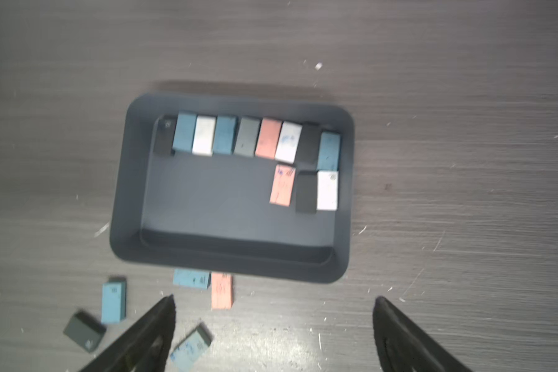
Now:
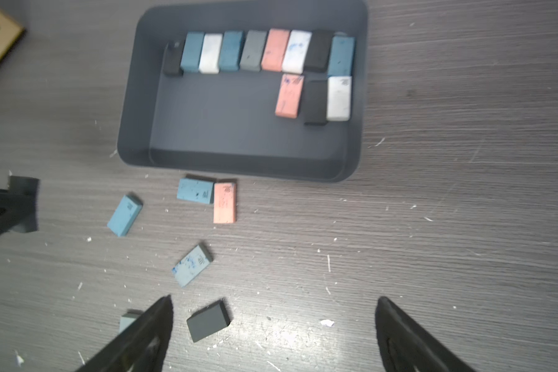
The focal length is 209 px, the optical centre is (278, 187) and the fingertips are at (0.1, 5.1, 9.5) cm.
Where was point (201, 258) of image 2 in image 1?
[200, 343]
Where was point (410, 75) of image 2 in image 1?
[387, 170]
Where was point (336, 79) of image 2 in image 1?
[325, 173]
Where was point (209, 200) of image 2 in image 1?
[206, 286]
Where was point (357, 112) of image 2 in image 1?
[344, 206]
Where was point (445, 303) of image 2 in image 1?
out of view
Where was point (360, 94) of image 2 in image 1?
[346, 189]
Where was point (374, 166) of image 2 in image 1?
[358, 252]
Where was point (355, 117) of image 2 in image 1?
[343, 211]
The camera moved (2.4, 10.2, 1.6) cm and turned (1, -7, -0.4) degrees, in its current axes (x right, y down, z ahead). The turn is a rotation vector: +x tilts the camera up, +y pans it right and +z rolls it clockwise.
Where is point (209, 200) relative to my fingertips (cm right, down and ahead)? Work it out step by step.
In image 1: (206, 286)
Lens distortion: small, but non-square pixels can throw off triangulation
Depth by eye ≈ 24.6 cm
Right of the camera = (x - centre x) × depth / focal length = (209 - 278) × 24.6 / 209 = -8.1 cm
Down from the camera = (y - centre y) × depth / focal length = (200 - 187) × 24.6 / 209 = 1.5 cm
Offset = (right, down, depth) - fingertips = (-8.1, 1.5, 24.6) - (0.1, 5.1, 9.5) = (-8.2, -3.6, 15.1) cm
If I closed now, would that point be between the fingertips? no
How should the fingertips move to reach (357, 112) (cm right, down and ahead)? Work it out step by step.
In image 1: (344, 206)
Lens distortion: small
Corrected for the turn = (344, 206) rotated by (-1, 7, 0.4) degrees = (373, 211)
Disparity in y = 211 - 112 = 99 px
Pixels from centre = 211 - 187 = 24 px
Depth = (focal length × move down - pixels from centre × move ahead) / disparity = (209 × 10.2 - 24 × 1.6) / 99 = (2131.8 - 38.4) / 99 = 2093.4 / 99 = 21.1 cm
Right of the camera ≈ 8.0 cm
Down from the camera ≈ -7.1 cm
Offset = (right, down, depth) - fingertips = (8.0, -7.1, 21.1) - (0.1, 5.1, 9.5) = (7.9, -12.2, 11.6) cm
If I closed now, would that point be between the fingertips? no
